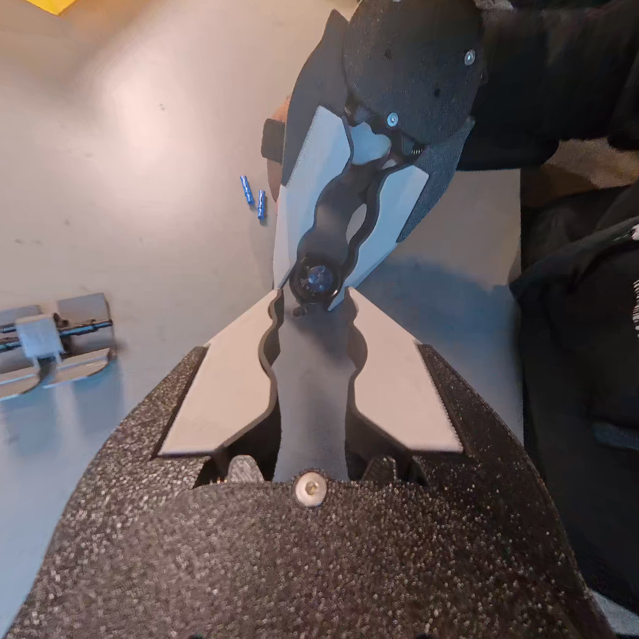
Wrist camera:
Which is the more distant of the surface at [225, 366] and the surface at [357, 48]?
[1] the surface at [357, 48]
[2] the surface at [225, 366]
[1] the surface at [357, 48]
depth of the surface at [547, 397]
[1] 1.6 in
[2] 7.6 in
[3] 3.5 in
[2] 7.6 in
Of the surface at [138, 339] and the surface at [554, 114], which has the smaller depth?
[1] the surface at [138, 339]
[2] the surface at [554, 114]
[1] the surface at [138, 339]
